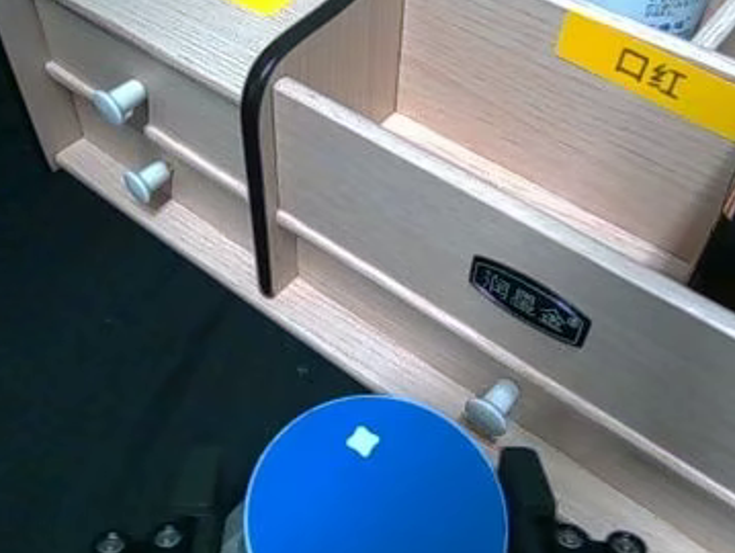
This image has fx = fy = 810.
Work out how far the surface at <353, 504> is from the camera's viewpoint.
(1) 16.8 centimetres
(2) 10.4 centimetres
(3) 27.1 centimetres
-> 1
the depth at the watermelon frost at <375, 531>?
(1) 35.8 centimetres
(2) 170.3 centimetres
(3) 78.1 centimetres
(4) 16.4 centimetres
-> 4
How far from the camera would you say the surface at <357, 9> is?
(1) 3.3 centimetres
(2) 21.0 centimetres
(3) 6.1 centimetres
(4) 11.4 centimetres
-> 2
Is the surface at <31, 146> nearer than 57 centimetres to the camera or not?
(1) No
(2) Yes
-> 2
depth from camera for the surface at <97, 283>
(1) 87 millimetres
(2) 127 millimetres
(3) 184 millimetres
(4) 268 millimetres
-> 4
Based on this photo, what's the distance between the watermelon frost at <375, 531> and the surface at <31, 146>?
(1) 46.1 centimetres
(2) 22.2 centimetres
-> 2
